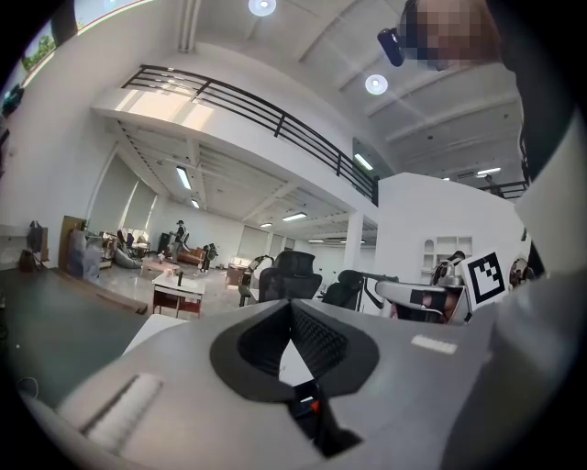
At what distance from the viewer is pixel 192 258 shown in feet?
16.347

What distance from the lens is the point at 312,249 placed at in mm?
6210

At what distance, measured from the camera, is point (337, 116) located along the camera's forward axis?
302.8cm

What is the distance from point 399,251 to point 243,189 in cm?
400.5

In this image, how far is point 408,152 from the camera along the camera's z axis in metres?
4.204

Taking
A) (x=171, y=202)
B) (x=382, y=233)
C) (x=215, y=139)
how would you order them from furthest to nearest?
(x=171, y=202) > (x=382, y=233) > (x=215, y=139)

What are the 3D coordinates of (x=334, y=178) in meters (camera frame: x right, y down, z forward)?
(0.844, -1.006, 2.465)

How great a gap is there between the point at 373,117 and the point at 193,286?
21.837 feet

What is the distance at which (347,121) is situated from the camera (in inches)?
122.92

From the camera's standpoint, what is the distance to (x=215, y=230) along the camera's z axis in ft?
16.934

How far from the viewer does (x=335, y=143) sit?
3.098 meters

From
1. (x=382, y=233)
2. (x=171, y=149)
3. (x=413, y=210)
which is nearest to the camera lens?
(x=171, y=149)

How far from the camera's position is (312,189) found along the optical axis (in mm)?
2447

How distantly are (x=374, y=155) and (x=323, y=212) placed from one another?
2.851m

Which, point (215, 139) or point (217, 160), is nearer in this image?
point (215, 139)

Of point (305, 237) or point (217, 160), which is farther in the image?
point (305, 237)

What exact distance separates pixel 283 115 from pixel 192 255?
582.3 cm

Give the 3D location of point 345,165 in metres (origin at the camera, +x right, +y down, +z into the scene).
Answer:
(1.374, -1.631, 3.105)

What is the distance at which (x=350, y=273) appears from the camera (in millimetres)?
1216

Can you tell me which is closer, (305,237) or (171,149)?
(171,149)

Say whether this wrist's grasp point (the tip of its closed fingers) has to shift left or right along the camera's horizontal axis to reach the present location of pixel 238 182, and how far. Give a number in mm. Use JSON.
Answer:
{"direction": "left", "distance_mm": 1178}

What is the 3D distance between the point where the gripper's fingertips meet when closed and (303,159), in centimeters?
237.0

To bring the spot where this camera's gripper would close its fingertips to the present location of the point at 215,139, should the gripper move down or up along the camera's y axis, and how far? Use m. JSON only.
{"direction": "up", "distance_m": 1.276}

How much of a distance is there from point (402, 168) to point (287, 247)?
20.765ft

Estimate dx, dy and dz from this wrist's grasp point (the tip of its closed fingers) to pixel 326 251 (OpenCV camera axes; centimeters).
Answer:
(170.1, 85.9, 610.2)

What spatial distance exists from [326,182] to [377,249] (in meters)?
2.106

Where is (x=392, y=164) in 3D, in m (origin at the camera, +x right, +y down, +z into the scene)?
(3.982, -2.599, 4.358)
